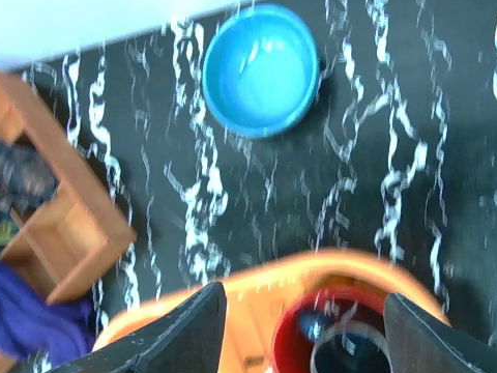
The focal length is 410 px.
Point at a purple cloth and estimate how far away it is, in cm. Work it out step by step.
Location: (12, 316)
Edge pixels: (7, 354), (34, 291)
Size in pixels = √((34 - 7)² + (354 - 291)²) = 69 px
Real size ≈ 8.4 cm
Distance from the camera = focal length · real size / size in pixels = 410 · 8.4 / 69 = 49.9 cm
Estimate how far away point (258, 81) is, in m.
0.42
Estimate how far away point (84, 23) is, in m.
0.43
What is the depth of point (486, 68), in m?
0.36
